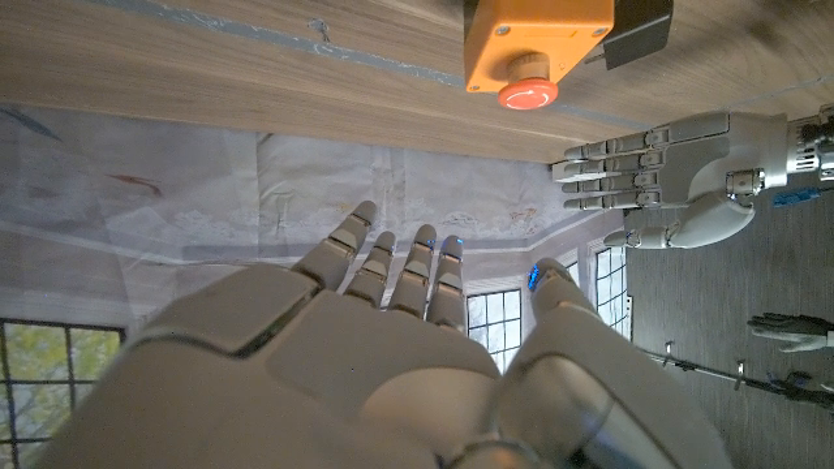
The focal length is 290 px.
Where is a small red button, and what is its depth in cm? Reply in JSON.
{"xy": [531, 93], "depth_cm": 19.1}
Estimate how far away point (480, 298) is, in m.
0.689
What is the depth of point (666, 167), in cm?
34.1
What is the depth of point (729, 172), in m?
0.300
